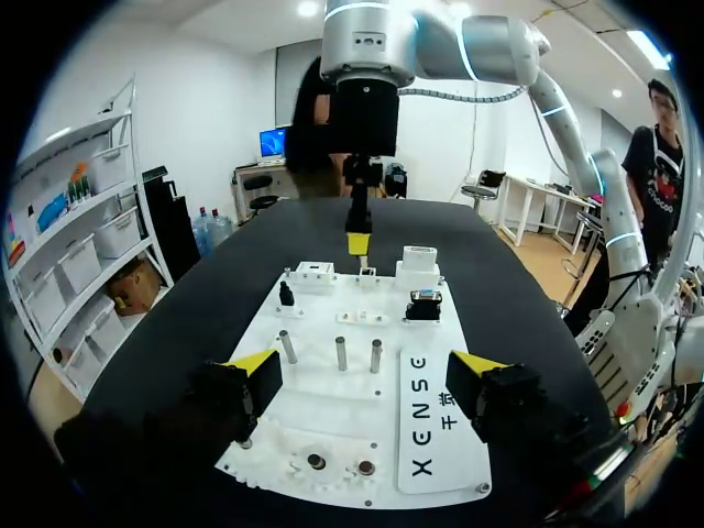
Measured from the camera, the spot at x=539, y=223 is 2.5 m away.
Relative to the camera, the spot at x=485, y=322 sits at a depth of 0.3 m.
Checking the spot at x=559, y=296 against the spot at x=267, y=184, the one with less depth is the spot at x=559, y=296.
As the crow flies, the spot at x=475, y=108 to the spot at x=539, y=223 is 1.8 m.
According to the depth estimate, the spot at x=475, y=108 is 2.2 m from the camera.
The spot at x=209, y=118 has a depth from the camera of 1.6 m.
